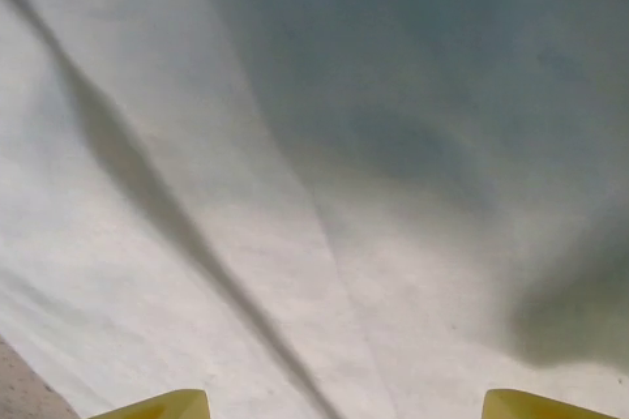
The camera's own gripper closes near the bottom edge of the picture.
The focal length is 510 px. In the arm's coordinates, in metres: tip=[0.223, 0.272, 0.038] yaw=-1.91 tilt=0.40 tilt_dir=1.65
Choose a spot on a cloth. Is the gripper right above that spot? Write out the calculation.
Cloth: pixel (345, 170)
Where the gripper would land: (389, 312)
Offset right in the image ≈ -0.009 m
Offset up in the image ≈ 0.035 m
Image right, in the arm's axes = (cos(yaw), sin(yaw)) = (cos(-1.91), sin(-1.91)) = (-0.333, -0.943)
Image up, in the arm's axes = (-sin(yaw), cos(yaw)) = (0.943, -0.333)
Move = offset right × image right + offset up × image up = -0.009 × (-0.333, -0.943) + 0.035 × (0.943, -0.333) = (0.036, -0.003) m
Goal = tip + move = (0.223, 0.272) + (0.036, -0.003) = (0.259, 0.269) m
Distance to move = √(0.036² + (-0.003)²) = 0.036 m
Lined up (within 0.02 m)? 0.036 ≥ 0.02, so no
